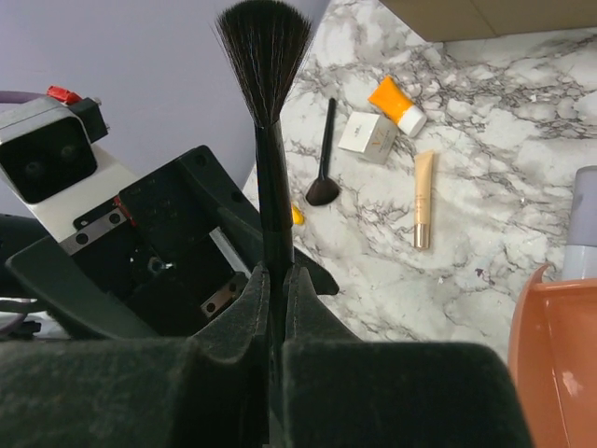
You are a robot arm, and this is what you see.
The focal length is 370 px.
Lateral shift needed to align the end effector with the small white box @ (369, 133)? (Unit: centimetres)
right by 10.0 cm
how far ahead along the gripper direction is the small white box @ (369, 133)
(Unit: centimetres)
33.3 cm
